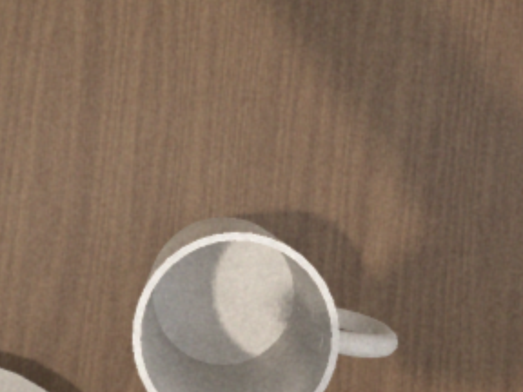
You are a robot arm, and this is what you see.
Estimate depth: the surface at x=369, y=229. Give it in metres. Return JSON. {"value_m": 0.404}
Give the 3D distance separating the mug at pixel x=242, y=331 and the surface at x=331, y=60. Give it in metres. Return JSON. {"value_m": 0.158}
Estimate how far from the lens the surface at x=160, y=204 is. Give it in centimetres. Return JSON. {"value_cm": 39.2}
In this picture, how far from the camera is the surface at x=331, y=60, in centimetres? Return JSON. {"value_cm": 39.9}
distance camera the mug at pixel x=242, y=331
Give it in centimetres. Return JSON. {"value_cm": 39.5}
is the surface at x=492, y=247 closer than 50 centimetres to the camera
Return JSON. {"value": true}
